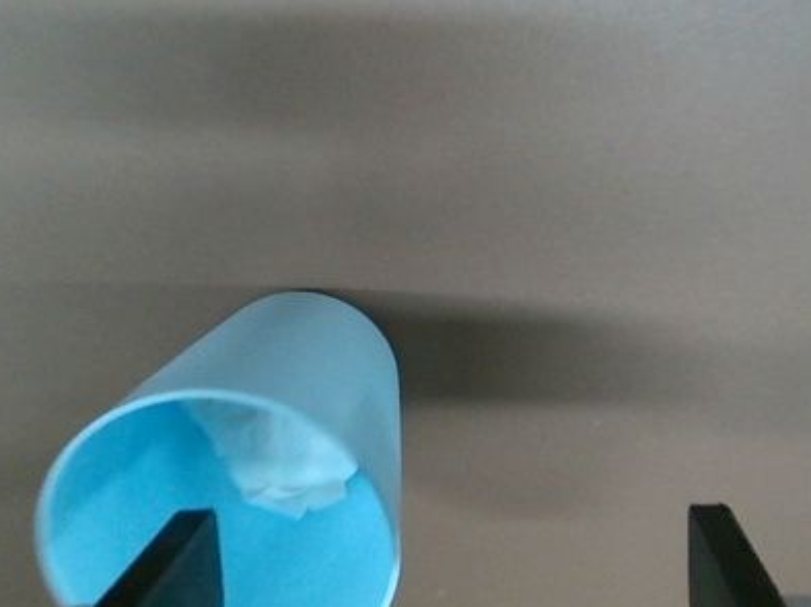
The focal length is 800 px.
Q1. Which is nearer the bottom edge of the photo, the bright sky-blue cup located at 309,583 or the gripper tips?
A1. the bright sky-blue cup located at 309,583

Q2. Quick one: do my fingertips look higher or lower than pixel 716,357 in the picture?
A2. lower

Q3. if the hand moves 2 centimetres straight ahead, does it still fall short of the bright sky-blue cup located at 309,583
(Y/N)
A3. Y

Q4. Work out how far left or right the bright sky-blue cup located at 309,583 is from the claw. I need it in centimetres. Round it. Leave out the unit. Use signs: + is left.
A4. +4

